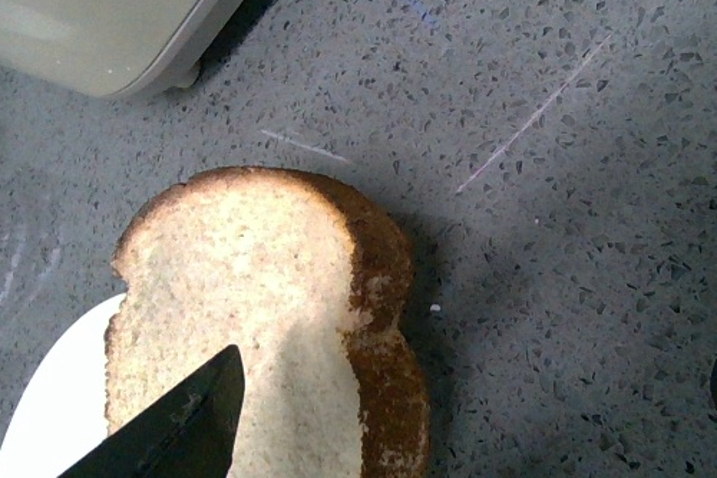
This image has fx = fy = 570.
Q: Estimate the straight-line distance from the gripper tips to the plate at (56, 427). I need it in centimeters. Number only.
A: 17.3
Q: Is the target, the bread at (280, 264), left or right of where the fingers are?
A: left
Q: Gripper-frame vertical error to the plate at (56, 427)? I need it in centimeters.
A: down 8.9
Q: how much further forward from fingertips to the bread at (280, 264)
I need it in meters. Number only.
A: 0.026
